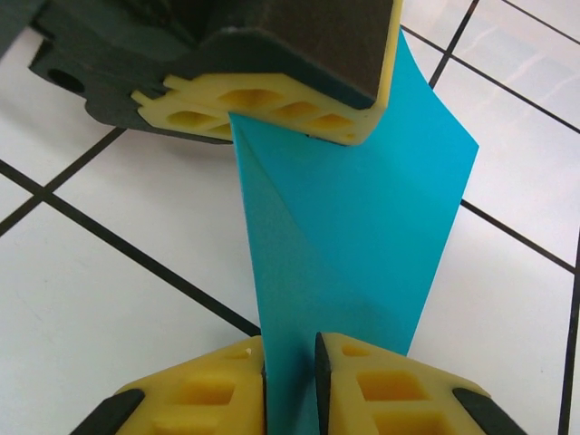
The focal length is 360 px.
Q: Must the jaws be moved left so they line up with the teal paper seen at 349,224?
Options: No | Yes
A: No
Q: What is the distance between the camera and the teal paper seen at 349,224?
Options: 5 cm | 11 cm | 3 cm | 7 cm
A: 11 cm
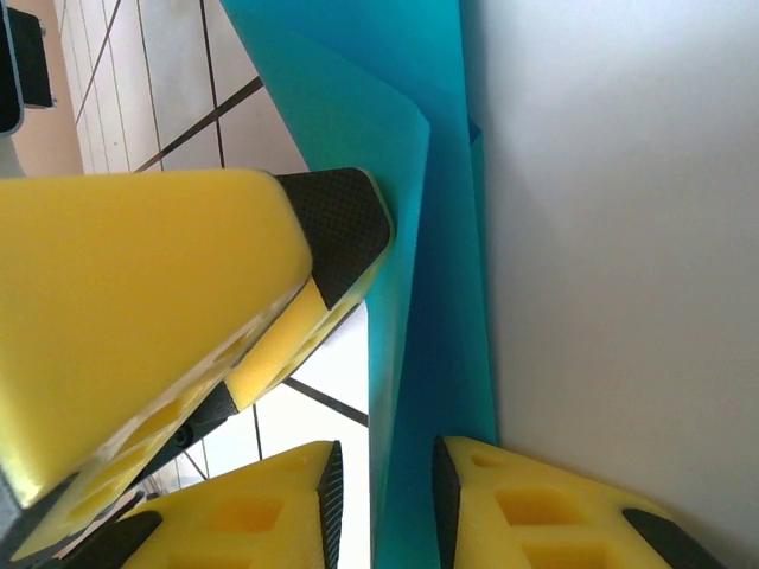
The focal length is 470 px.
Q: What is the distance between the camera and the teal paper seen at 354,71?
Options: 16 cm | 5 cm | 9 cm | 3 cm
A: 9 cm
